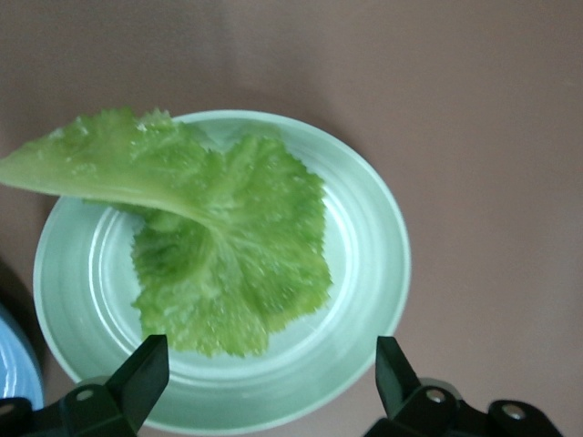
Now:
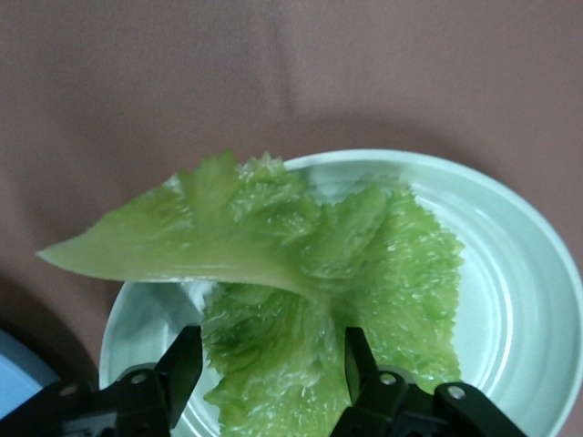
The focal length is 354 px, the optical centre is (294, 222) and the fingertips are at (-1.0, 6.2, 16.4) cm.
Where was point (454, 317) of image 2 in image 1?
[323, 237]
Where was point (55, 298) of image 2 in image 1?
out of view
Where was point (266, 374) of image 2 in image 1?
[175, 284]
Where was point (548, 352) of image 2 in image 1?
[391, 263]
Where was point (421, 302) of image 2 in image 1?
[299, 229]
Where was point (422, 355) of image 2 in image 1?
[303, 267]
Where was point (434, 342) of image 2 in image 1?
[311, 257]
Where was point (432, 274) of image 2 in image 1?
[304, 206]
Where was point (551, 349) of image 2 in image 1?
[392, 260]
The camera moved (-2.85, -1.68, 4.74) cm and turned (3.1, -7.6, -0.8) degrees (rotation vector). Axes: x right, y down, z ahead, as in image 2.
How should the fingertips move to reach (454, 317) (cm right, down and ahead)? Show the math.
Match in image 1: (323, 237)
Lens distortion: small
Corrected for the turn = (323, 237) rotated by (-3.1, 7.6, 0.8) degrees = (371, 258)
Parallax in x = 371 - 454 = -83 px
Pixels from centre = 371 - 294 = 77 px
Depth = (focal length · move right - pixels from centre · move ahead) / parallax = (354 · (-2.85) - 77 · 4.74) / (-83) = (-1008.9 - 364.98) / (-83) = -1373.88 / (-83) = 16.6 cm
Right of the camera = (x - centre x) · depth / focal length = (454 - 294) · 16.6 / 354 = 7.5 cm
Down from the camera = (y - centre y) · depth / focal length = (317 - 222) · 16.6 / 354 = 4.5 cm
Offset = (right, down, depth) - fingertips = (7.5, 4.5, 16.6) - (-1.0, 6.2, 16.4) = (8.5, -1.7, 0.2) cm
If I closed now, would that point be between the fingertips? no
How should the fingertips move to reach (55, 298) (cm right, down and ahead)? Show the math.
Match in image 1: out of view, so can't triangulate
Depth by eye ≈ 15.3 cm
Right of the camera ≈ -10.5 cm
Down from the camera ≈ 3.3 cm
Offset = (right, down, depth) - fingertips = (-10.5, 3.3, 15.3) - (-1.0, 6.2, 16.4) = (-9.5, -2.9, -1.1) cm
If I closed now, would that point be between the fingertips? no
